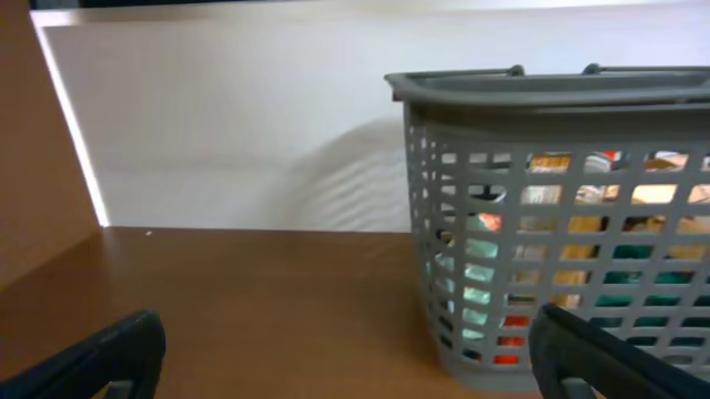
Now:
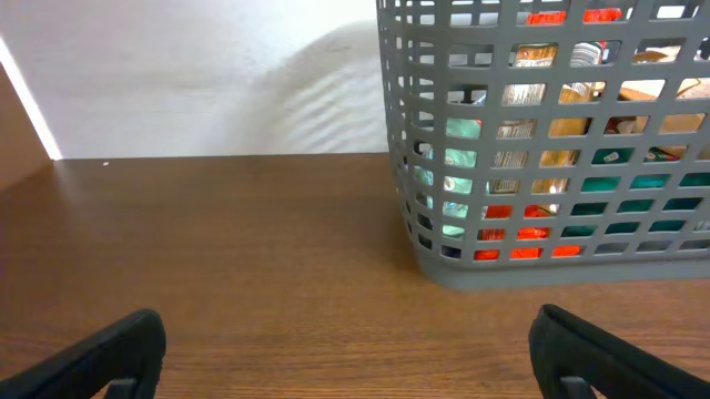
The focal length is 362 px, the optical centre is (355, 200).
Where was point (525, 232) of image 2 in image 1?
hidden
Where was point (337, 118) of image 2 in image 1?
[364, 199]
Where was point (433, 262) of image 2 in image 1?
[453, 360]
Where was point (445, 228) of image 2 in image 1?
[465, 332]
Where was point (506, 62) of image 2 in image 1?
[519, 199]
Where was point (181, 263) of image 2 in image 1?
[213, 342]
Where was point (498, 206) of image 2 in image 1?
[516, 316]
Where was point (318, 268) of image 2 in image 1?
[342, 357]
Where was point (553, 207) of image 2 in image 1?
hidden
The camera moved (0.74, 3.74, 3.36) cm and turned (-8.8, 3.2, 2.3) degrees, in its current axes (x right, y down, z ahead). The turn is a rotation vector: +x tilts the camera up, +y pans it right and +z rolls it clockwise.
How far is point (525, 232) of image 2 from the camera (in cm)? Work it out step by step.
Match in image 1: hidden, so can't triangulate
Estimated depth ≈ 29.1 cm
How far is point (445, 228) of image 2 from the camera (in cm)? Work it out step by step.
Match in image 1: (465, 332)
Lens distortion: small
Without the rotation = (465, 332) rotated by (8.8, -3.2, -2.3) degrees = (443, 267)
Disparity in y = 267 - 228 = 39 px
Pixels from centre = 267 - 200 = 67 px
Depth = (focal length · move down - pixels from centre · move ahead) / disparity = (362 · 3.74 - 67 · 3.36) / 39 = (1353.88 - 225.12) / 39 = 1128.76 / 39 = 28.9 cm
